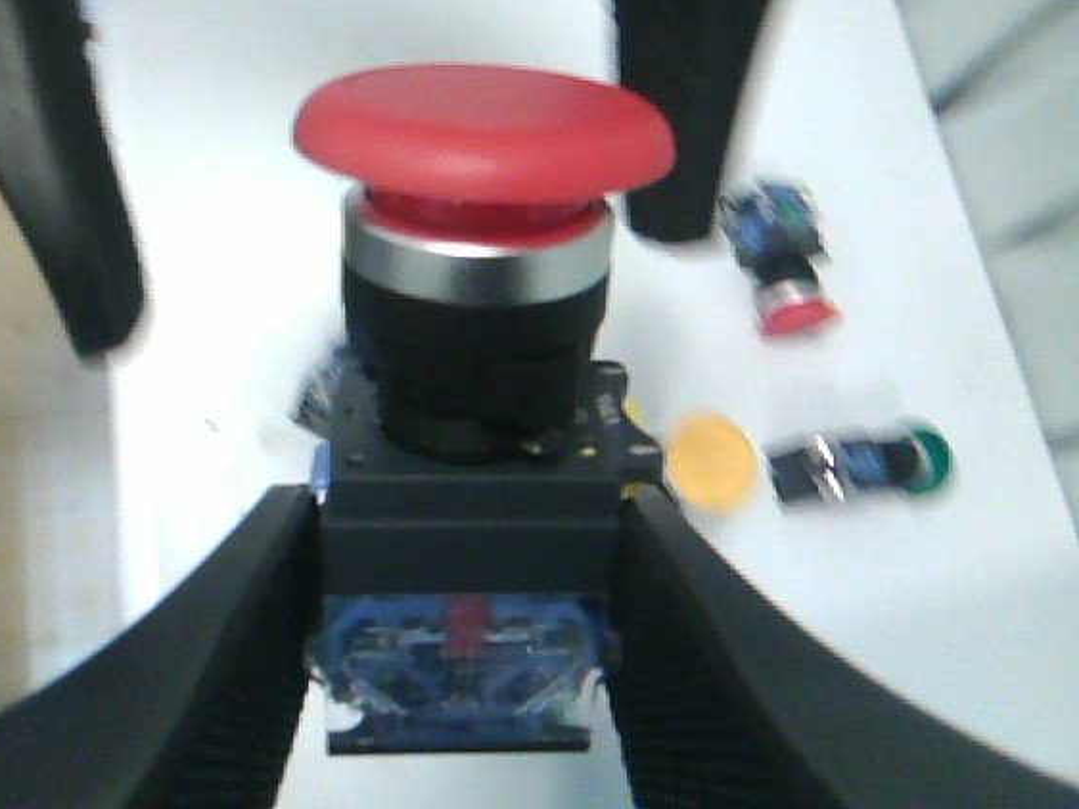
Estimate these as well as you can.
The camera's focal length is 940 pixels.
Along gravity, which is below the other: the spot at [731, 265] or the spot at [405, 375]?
spot at [731, 265]
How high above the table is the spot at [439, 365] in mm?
279
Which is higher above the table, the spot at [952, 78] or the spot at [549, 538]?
spot at [549, 538]
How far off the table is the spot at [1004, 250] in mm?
20
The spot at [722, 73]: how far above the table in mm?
282
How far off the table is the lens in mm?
365
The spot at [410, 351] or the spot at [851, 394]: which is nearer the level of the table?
spot at [851, 394]
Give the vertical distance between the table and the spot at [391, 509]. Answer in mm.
267
